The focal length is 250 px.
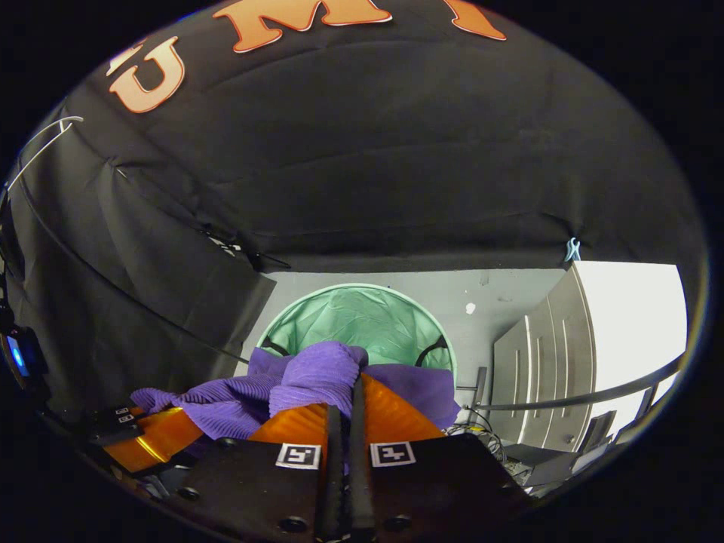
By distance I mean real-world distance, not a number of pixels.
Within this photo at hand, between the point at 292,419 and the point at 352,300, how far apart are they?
49.6 cm

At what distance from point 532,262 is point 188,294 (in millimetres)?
1491

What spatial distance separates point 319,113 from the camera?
1.619ft

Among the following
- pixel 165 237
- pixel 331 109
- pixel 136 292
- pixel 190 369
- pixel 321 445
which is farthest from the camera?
pixel 190 369

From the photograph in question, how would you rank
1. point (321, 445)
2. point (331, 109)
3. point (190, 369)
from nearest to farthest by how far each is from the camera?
1. point (321, 445)
2. point (331, 109)
3. point (190, 369)

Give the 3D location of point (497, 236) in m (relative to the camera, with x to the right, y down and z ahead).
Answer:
(0.543, -0.160, 0.852)

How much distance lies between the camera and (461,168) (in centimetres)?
62.4

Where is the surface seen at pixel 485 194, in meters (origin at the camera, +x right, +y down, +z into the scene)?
(0.412, -0.289, 0.691)

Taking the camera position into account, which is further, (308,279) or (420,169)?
(308,279)

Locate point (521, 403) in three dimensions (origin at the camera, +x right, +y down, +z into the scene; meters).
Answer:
(0.367, 0.327, 0.374)

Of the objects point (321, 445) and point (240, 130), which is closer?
point (321, 445)

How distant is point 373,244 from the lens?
988 millimetres

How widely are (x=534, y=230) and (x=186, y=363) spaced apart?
1.654 meters

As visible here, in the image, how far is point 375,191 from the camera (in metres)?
0.739

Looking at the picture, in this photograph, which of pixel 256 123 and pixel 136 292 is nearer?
pixel 256 123

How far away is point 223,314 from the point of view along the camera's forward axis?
95.6 cm

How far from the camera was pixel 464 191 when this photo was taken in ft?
2.291

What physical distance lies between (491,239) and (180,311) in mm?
1307

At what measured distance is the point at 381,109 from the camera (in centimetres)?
48.4

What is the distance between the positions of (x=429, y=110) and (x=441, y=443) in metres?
0.696

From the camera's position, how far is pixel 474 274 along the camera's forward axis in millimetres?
962

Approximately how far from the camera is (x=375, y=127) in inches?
21.10

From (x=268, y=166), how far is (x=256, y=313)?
79.3 centimetres
